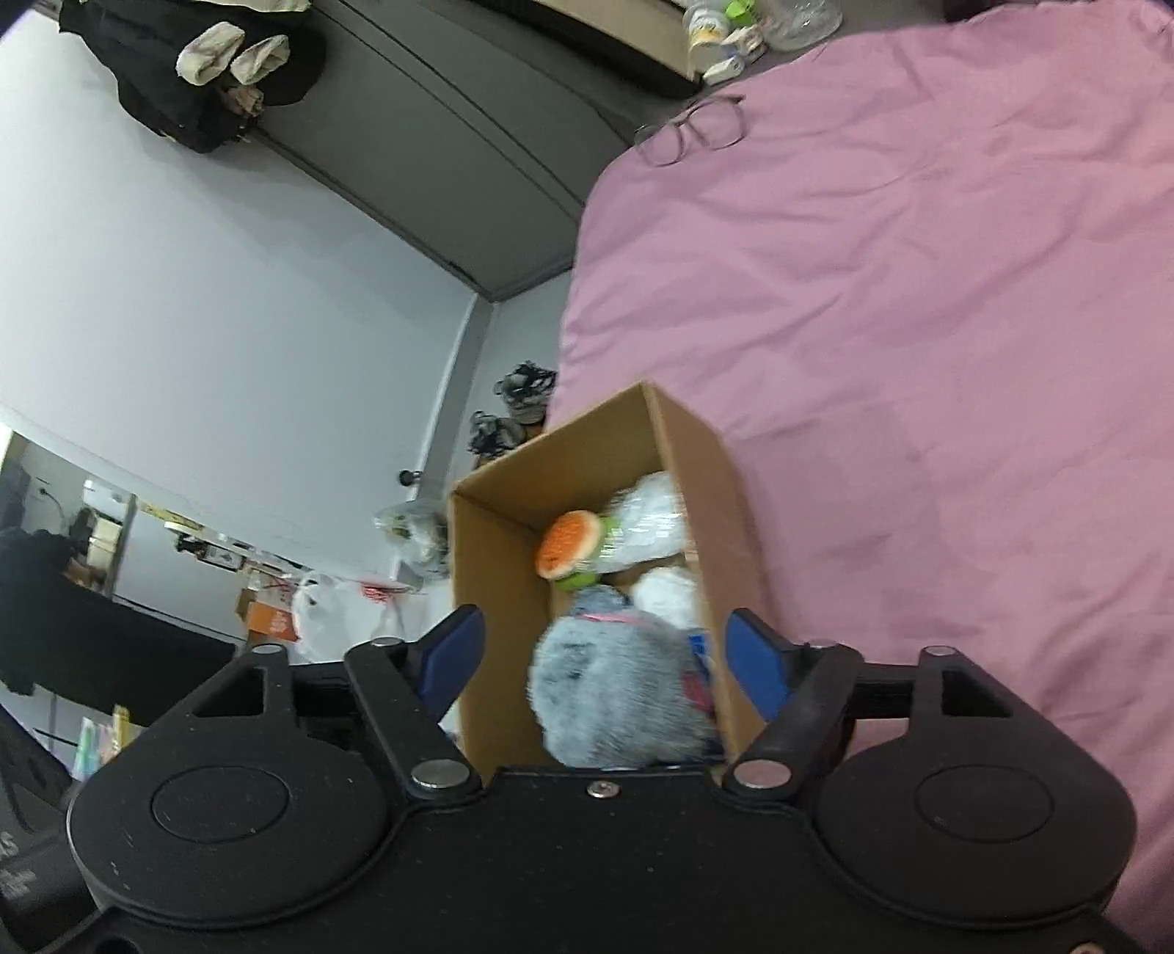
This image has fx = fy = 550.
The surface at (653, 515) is 4.3 centimeters above the bed.
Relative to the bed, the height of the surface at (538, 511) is 4.5 centimeters.
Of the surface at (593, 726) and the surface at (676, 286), the surface at (593, 726) is higher.
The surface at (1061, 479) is 0.0 centimeters above the bed.
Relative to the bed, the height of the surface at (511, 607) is 5.5 centimeters.
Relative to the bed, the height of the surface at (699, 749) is 6.1 centimeters.
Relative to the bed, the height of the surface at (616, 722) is 8.6 centimeters.
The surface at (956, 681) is 18.1 centimeters above the bed.
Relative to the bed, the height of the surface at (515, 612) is 5.1 centimeters.
